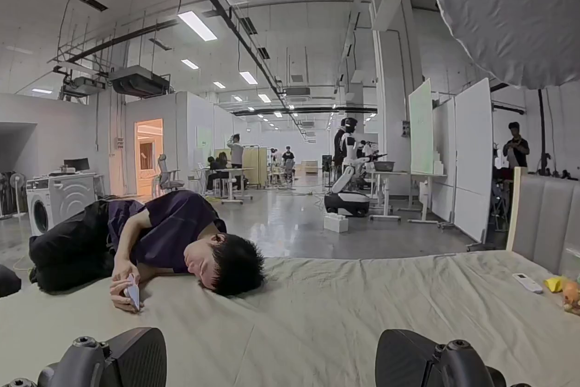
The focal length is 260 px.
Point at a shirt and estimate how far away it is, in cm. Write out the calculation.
Location: (180, 214)
Edge pixels: (162, 195), (174, 272)
Size in pixels = √((174 - 162)² + (272 - 195)²) = 78 px
True size ≈ 27.5 cm
Depth = focal length · true size / size in pixels = 260 · 27.5 / 78 = 91.7 cm
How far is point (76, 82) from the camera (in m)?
5.104
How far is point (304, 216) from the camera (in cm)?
414.6
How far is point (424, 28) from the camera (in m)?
4.849
